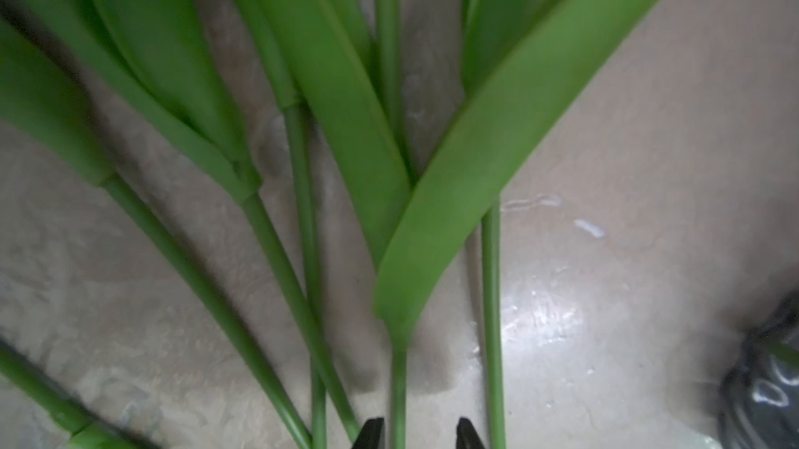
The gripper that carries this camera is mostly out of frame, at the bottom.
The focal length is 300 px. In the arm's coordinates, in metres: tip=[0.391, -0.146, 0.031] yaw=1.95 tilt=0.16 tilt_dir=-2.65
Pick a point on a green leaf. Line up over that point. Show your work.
Green leaf: pixel (59, 125)
Spot straight below the gripper: (415, 400)
Gap right in the image ≈ -0.084 m
Gap up in the image ≈ 0.084 m
Image right, in the arm's axes = (cos(yaw), sin(yaw)) = (cos(1.95), sin(1.95)) = (-0.370, 0.929)
Image up, in the arm's axes = (-sin(yaw), cos(yaw)) = (-0.929, -0.370)
Move = gap right × image right + gap up × image up = -0.084 × (-0.370, 0.929) + 0.084 × (-0.929, -0.370) = (-0.047, -0.109) m
Goal = tip + move = (0.391, -0.146) + (-0.047, -0.109) = (0.344, -0.255) m
Distance to move = √((-0.047)² + (-0.109)²) = 0.119 m
Already lined up (within 0.02 m)? 0.119 ≥ 0.02, so no
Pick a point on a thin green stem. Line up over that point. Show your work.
Thin green stem: pixel (119, 189)
Spot straight below the gripper: (415, 400)
Gap right in the image ≈ -0.078 m
Gap up in the image ≈ 0.070 m
Image right, in the arm's axes = (cos(yaw), sin(yaw)) = (cos(1.95), sin(1.95)) = (-0.370, 0.929)
Image up, in the arm's axes = (-sin(yaw), cos(yaw)) = (-0.929, -0.370)
Move = gap right × image right + gap up × image up = -0.078 × (-0.370, 0.929) + 0.070 × (-0.929, -0.370) = (-0.036, -0.098) m
Goal = tip + move = (0.391, -0.146) + (-0.036, -0.098) = (0.355, -0.244) m
Distance to move = √((-0.036)² + (-0.098)²) = 0.104 m
Already lined up (within 0.02 m)? 0.104 ≥ 0.02, so no
